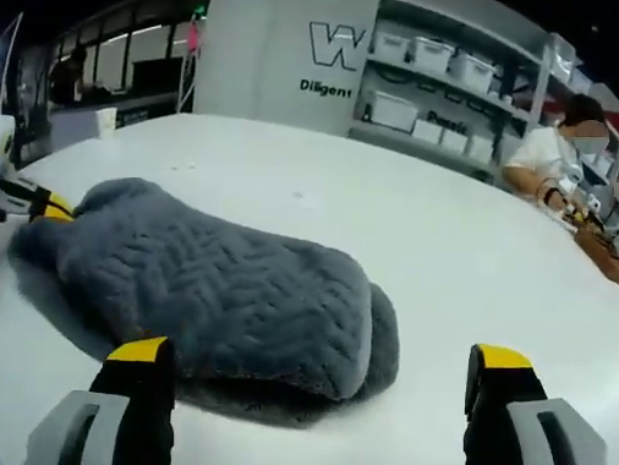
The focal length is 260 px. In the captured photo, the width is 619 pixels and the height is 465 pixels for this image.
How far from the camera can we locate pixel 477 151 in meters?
1.881

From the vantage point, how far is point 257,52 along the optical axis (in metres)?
2.052

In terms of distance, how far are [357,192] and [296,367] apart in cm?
37.3

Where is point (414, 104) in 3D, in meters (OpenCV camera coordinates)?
(0.862, -1.054, 1.830)

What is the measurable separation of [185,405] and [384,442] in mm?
124

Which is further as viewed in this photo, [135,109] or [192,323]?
[135,109]

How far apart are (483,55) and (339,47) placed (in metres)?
1.484

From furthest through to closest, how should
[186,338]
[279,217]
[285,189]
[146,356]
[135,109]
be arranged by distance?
[135,109]
[285,189]
[279,217]
[186,338]
[146,356]

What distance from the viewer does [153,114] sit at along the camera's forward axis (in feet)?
6.670

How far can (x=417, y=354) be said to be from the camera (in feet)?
0.592

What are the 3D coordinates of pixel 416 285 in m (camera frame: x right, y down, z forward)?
(0.114, 0.057, 0.256)

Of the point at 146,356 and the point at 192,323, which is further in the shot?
the point at 192,323

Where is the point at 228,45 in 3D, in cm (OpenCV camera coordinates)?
(-82.1, -185.7, 200.2)

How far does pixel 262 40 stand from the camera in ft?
6.519

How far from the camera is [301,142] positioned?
710 millimetres

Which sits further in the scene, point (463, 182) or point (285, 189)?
point (463, 182)

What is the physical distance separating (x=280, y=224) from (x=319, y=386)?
0.220 m

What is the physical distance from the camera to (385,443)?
11.6 centimetres

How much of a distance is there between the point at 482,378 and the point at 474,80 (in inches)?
85.15

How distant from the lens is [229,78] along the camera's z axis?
2198mm

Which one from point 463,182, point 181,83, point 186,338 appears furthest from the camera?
point 181,83

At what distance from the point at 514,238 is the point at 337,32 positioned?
2455 millimetres

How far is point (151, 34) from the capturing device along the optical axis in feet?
7.853
